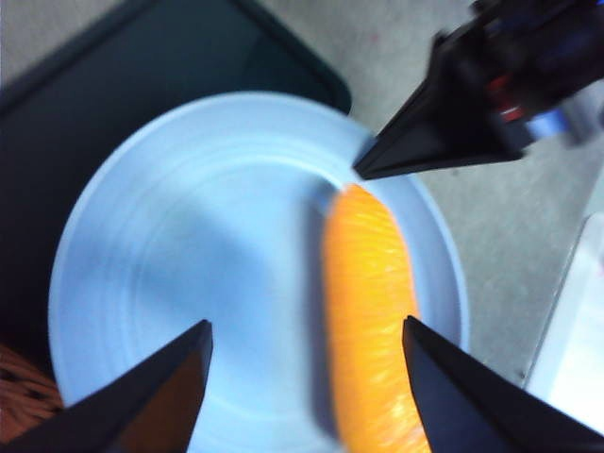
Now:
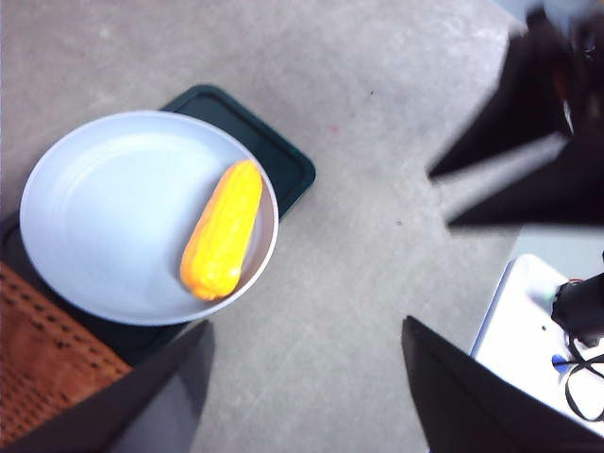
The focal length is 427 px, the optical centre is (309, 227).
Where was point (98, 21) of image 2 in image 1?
out of view
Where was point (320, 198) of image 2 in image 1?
hidden
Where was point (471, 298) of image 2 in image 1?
[540, 273]
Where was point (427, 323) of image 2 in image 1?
[488, 306]
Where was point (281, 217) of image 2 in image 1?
hidden
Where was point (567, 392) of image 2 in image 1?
out of view
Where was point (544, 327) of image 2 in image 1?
out of view
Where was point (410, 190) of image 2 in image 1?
hidden
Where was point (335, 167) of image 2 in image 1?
[375, 92]
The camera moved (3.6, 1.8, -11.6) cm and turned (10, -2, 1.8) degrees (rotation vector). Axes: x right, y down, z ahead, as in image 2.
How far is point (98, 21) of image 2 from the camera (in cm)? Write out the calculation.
Same point in image 1: out of view, so can't triangulate
Depth ≈ 47.9 cm
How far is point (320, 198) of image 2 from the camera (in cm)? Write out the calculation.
Same point in image 1: hidden, so can't triangulate
Depth ≈ 46.0 cm
